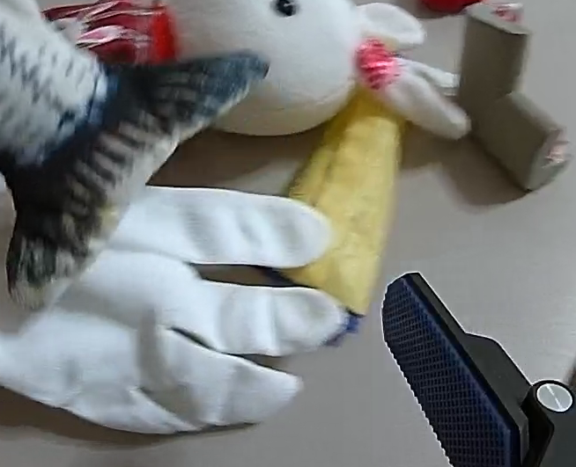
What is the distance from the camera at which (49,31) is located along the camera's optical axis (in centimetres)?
12.3

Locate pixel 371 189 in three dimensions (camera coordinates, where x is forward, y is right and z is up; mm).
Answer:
(212, 33, 16)

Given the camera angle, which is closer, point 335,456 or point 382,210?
point 335,456

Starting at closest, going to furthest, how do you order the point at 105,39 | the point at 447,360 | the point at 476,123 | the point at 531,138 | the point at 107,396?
the point at 447,360 → the point at 107,396 → the point at 105,39 → the point at 531,138 → the point at 476,123

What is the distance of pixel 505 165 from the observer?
23.2 centimetres

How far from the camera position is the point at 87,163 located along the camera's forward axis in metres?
0.121

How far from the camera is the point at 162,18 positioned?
0.672ft

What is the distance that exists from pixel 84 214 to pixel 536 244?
7.14 inches

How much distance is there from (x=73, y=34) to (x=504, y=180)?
0.649 ft

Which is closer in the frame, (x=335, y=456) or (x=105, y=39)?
(x=335, y=456)

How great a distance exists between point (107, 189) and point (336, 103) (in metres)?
0.119

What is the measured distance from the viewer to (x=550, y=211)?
22.4 centimetres

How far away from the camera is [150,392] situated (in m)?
0.166

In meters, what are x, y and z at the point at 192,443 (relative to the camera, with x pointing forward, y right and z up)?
(0.171, -0.028, -0.072)

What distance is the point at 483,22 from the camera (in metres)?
0.208

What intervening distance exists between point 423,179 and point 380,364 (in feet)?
0.286

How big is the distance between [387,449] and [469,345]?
0.309 feet

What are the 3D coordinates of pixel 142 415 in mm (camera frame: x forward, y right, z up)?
(165, -44, -61)

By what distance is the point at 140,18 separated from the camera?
0.201 meters

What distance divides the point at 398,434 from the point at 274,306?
2.47 inches

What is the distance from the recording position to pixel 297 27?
7.79 inches

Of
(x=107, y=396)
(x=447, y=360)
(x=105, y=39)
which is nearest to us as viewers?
(x=447, y=360)

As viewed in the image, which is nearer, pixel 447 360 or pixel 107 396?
pixel 447 360
